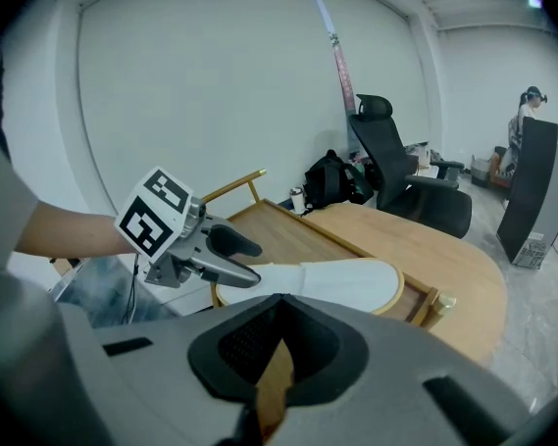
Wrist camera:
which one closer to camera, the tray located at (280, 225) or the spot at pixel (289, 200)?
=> tray located at (280, 225)
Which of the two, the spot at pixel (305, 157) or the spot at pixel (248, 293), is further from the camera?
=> spot at pixel (305, 157)
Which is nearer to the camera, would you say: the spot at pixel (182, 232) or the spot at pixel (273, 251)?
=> spot at pixel (182, 232)
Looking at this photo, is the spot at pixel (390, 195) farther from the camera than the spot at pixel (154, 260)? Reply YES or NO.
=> YES
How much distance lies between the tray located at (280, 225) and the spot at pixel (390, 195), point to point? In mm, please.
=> 798
